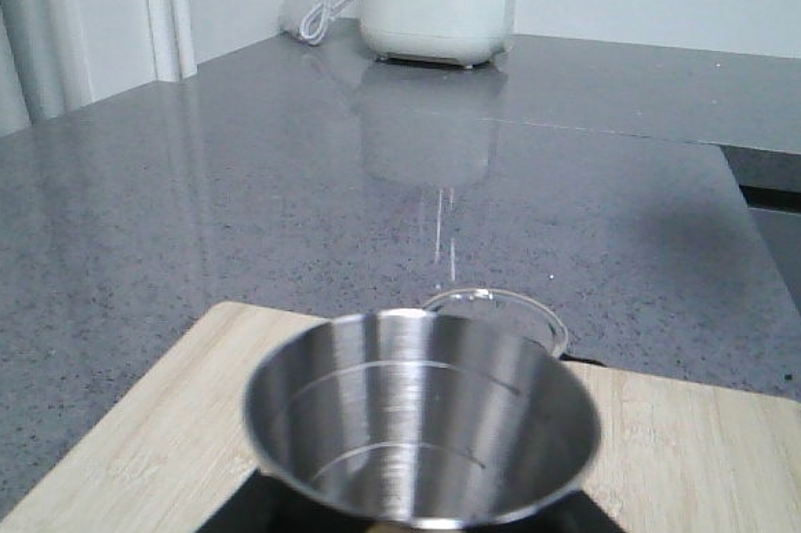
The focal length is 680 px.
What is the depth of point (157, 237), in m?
0.447
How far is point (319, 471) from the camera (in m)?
0.108
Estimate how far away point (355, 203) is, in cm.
51.6
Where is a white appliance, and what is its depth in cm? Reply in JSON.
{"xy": [461, 29], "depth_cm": 90.8}
